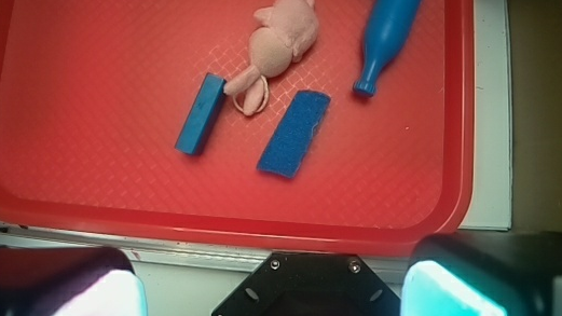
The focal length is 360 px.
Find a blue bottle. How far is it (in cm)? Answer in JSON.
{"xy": [392, 26], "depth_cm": 26.4}
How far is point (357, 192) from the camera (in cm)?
27.9
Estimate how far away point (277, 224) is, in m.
0.277
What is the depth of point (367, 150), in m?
0.281
